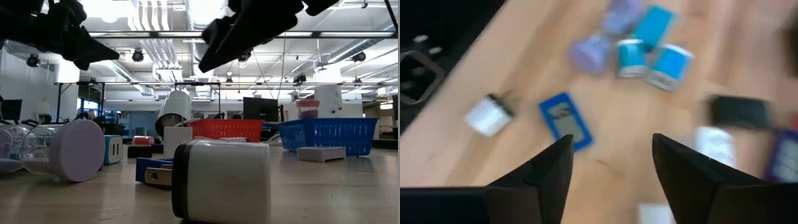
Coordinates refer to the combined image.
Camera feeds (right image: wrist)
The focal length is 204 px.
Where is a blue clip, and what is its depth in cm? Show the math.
Location: (565, 120)
Endpoints: (551, 98), (580, 149)
Size in the image = √((580 - 551)² + (149 - 98)²) = 59 px
Actual size ≈ 6.3 cm
Distance from the camera = focal length × actual size / size in the image = 204 × 6.3 / 59 = 21.8 cm
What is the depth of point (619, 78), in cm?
24.3
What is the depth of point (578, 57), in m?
0.22
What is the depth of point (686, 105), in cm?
23.3
